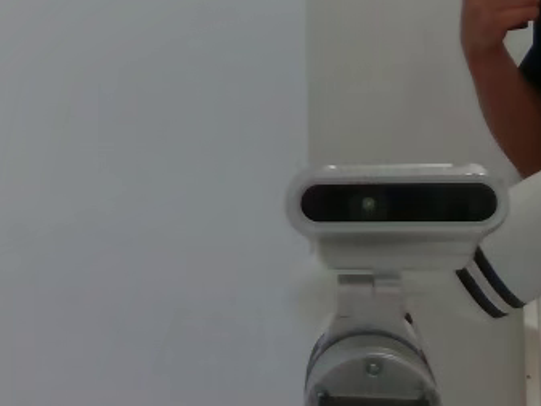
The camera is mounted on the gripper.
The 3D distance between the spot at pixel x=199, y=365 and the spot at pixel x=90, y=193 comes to 18cm.
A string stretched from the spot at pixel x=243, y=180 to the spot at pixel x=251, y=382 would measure 17cm.
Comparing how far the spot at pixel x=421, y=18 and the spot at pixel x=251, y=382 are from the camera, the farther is the spot at pixel x=421, y=18.
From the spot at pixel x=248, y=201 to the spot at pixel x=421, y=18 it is 70cm.
